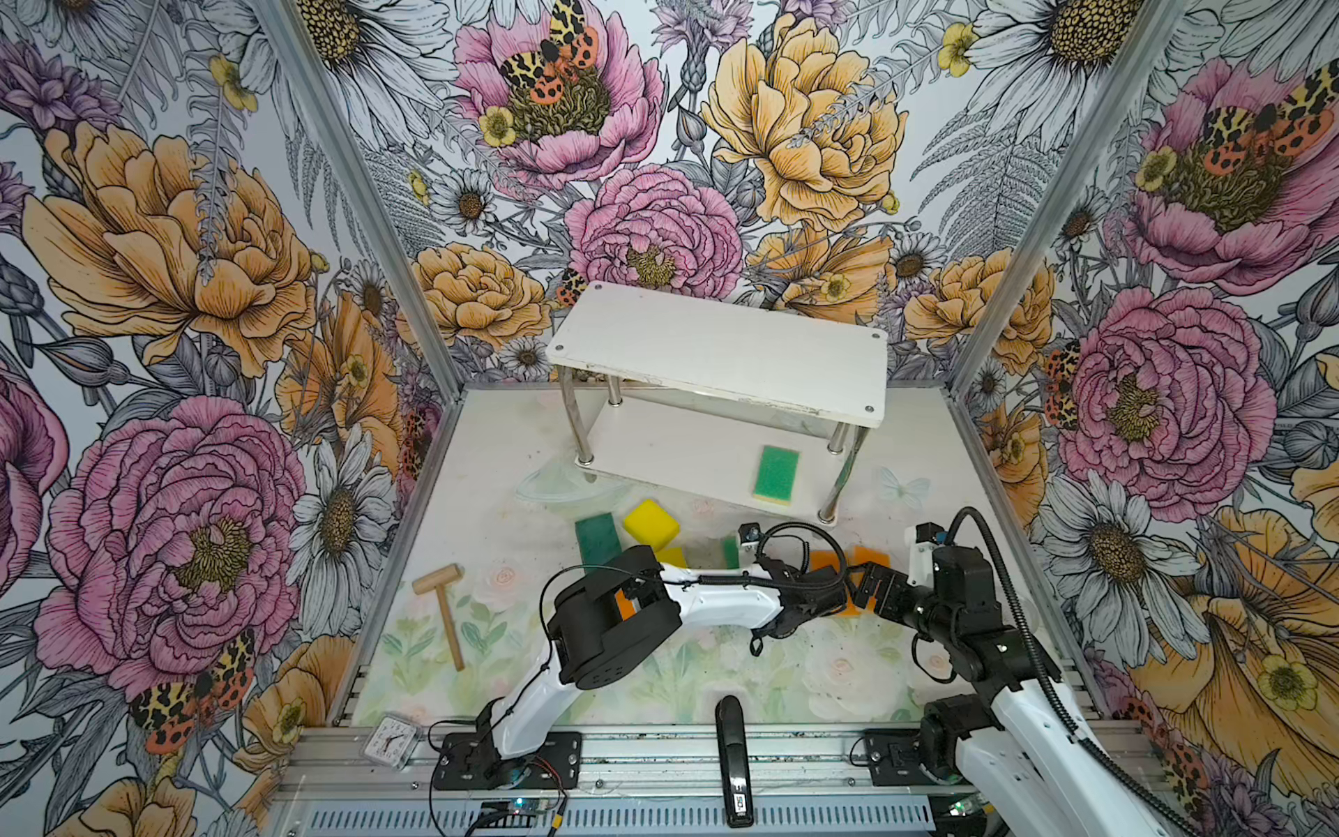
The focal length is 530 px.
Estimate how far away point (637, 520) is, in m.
1.001
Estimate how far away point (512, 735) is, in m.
0.606
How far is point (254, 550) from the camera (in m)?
0.699
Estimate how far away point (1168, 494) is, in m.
0.743
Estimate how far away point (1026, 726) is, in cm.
52.4
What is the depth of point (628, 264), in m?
1.049
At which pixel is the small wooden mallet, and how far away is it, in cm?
(425, 582), 91.4 cm
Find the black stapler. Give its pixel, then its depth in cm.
(729, 713), 76.4 cm
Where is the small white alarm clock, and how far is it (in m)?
(392, 741), 0.754 m
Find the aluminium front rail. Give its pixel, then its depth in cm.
(487, 785), 66.3 cm
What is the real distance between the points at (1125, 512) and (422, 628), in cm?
113.4
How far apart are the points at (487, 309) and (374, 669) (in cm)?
70.3
